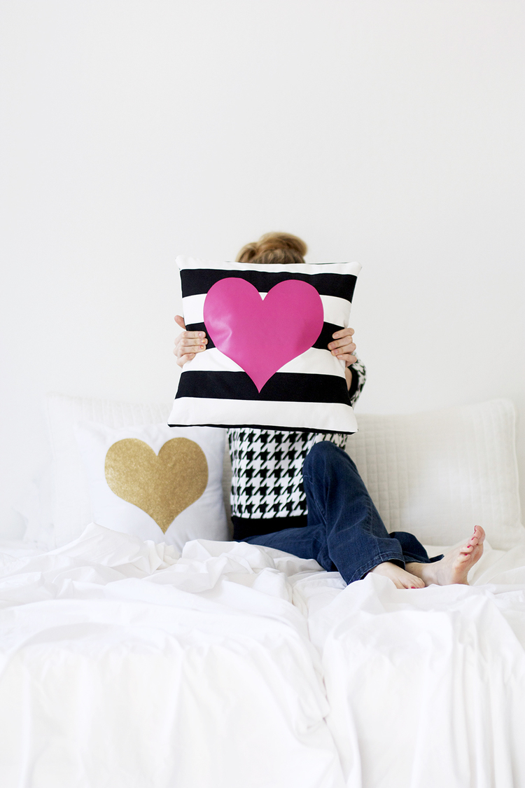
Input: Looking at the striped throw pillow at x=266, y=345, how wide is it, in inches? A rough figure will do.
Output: Roughly 17 inches
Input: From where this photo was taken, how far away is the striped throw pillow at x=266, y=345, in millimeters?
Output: Roughly 2104 millimeters
